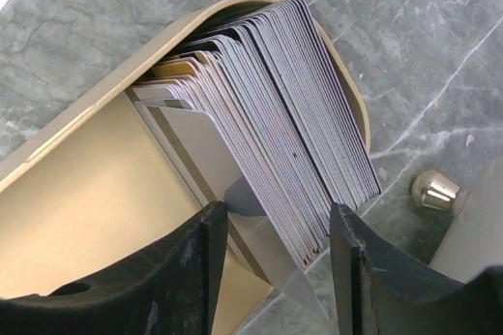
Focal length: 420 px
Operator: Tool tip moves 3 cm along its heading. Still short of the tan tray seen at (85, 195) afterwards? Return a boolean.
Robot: false
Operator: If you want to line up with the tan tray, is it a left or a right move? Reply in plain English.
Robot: To reach the tan tray, the hand has to go left.
